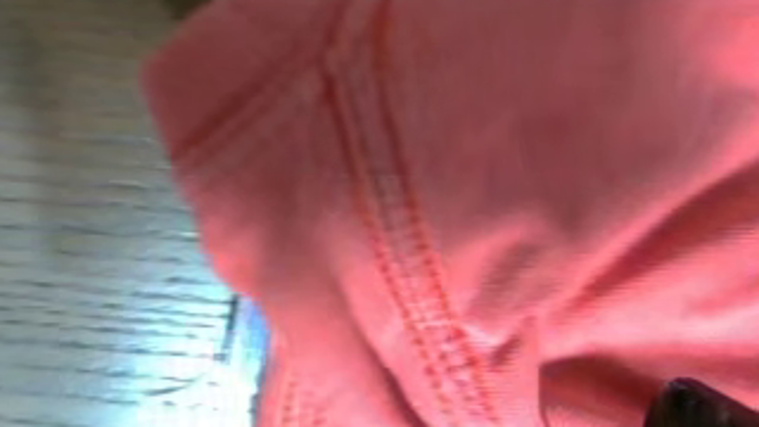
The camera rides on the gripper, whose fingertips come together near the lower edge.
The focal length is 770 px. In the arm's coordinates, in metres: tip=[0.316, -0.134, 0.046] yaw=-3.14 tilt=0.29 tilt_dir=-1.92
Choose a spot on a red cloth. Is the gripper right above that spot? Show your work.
Red cloth: pixel (565, 188)
Spot straight below the gripper: (273, 291)
Gap right in the picture: about 0.054 m
Gap up in the picture: about 0.019 m
Picture right, in the arm's axes = (cos(yaw), sin(yaw)) = (cos(-3.14), sin(-3.14)) = (-1.000, -0.002)
Picture up, in the arm's axes = (-sin(yaw), cos(yaw)) = (0.002, -1.000)
Move = gap right * picture right + gap up * picture up = 0.054 * (-1.000, -0.002) + 0.019 * (0.002, -1.000) = (-0.054, -0.019) m
Target = tip + move = (0.316, -0.134) + (-0.054, -0.019) = (0.262, -0.153) m
Length of the move = sqrt((-0.054)^2 + (-0.019)^2) = 0.057 m
Lined up (within 0.02 m)? 0.057 >= 0.02, so no
